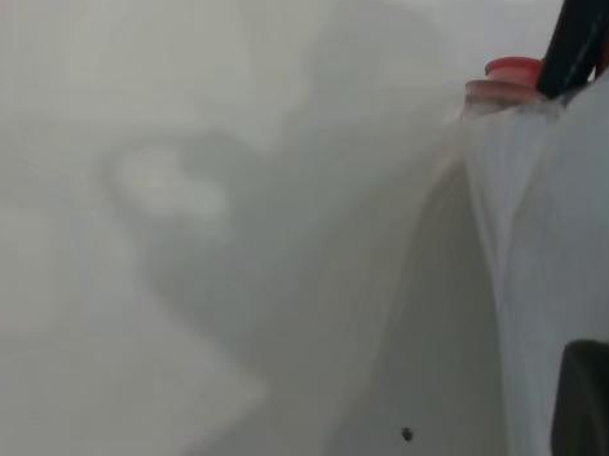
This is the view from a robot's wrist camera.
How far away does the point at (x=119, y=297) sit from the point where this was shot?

about 28.4 centimetres

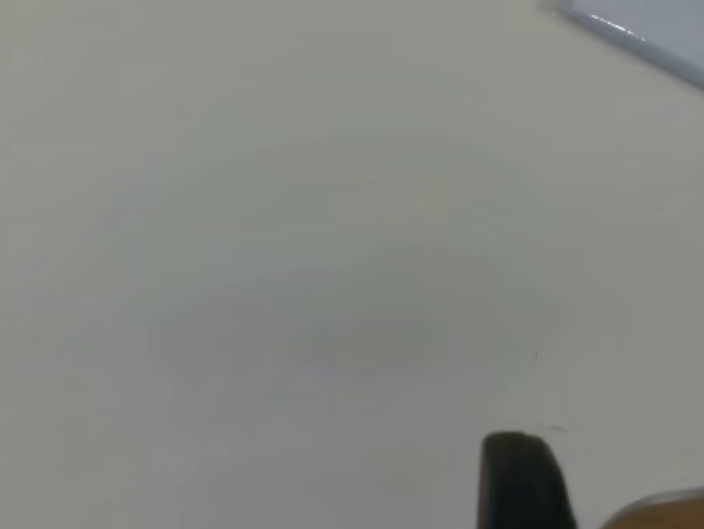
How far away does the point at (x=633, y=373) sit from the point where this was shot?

about 48.1 centimetres

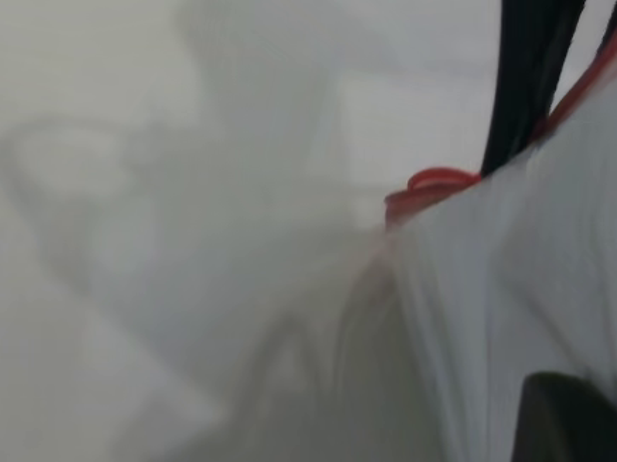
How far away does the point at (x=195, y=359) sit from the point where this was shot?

about 29.1 centimetres

